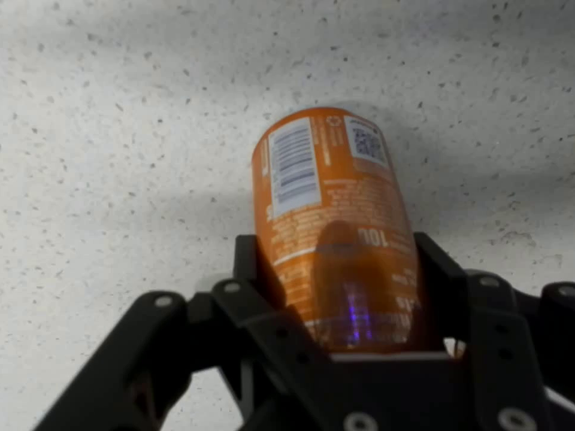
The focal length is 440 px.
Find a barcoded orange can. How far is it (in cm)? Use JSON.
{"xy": [336, 244], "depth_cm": 13.4}
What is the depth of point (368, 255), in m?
0.131
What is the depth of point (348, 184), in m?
0.146
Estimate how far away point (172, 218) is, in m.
0.219
